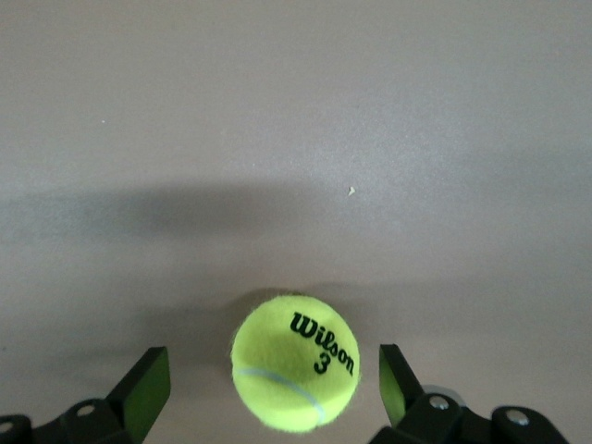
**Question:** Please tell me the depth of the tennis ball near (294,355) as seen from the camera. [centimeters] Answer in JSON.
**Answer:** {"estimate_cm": 16.6}

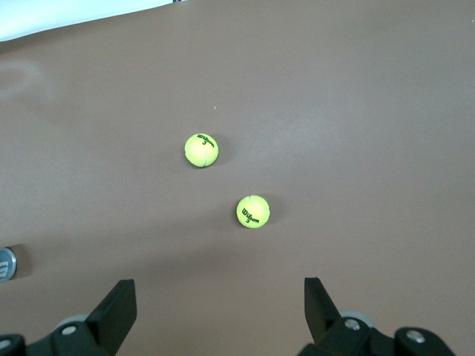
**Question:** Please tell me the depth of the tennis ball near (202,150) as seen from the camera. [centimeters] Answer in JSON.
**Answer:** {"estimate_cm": 56.8}

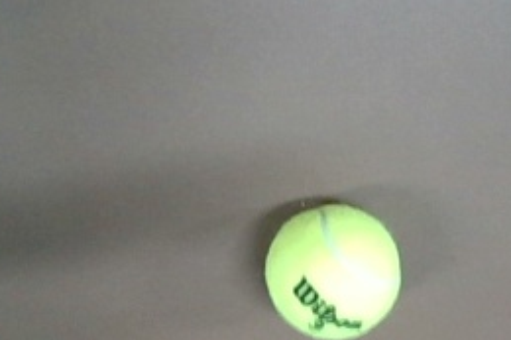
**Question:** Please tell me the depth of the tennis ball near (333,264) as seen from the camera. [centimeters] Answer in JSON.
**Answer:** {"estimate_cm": 35.7}

